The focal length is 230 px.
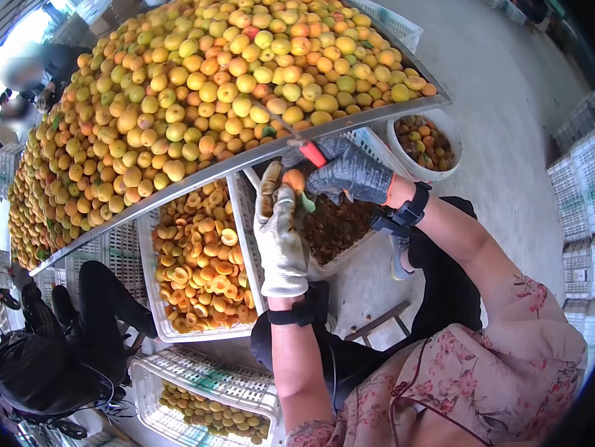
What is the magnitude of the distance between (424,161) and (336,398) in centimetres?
64.7

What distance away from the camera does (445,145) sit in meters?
0.608

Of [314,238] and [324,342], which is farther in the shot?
[314,238]

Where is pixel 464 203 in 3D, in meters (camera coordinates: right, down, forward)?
(0.332, -0.034, 0.364)

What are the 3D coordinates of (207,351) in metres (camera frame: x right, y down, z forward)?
(-0.354, 0.531, 0.777)

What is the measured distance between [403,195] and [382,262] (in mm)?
547

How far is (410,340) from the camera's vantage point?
0.449 m

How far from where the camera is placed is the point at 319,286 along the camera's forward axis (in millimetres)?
344

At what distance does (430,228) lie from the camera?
28.6cm

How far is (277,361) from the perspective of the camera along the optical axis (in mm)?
290

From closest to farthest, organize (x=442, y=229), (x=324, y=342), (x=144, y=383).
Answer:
1. (x=442, y=229)
2. (x=324, y=342)
3. (x=144, y=383)

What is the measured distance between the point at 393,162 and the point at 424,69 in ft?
0.879

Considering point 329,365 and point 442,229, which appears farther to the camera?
point 329,365

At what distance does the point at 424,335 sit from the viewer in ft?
1.339

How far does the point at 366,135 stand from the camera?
0.586m

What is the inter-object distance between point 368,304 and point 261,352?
514mm

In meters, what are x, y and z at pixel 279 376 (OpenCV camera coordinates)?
(-0.022, 0.228, 0.284)

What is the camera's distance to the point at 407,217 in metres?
0.286

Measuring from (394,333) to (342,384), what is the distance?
0.465 metres

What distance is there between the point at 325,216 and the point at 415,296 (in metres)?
0.455

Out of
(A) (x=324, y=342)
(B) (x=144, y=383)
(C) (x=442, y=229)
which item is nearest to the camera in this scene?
(C) (x=442, y=229)

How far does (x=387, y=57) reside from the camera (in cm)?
40.4

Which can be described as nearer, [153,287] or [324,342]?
[324,342]
